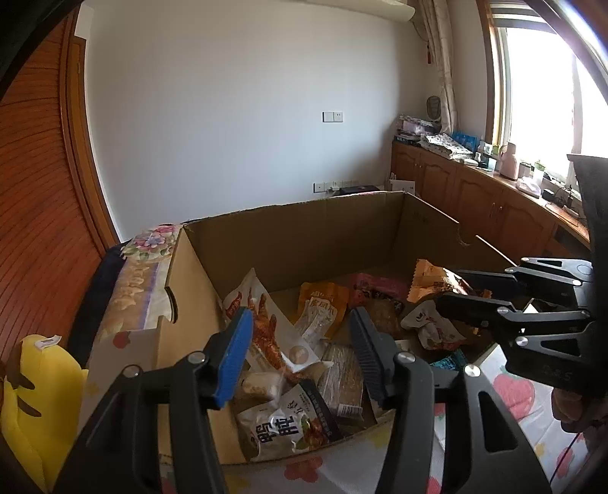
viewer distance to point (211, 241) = 25.3 centimeters
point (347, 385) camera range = 18.0 centimeters
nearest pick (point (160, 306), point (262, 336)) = point (262, 336)
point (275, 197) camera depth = 185.0 centimeters
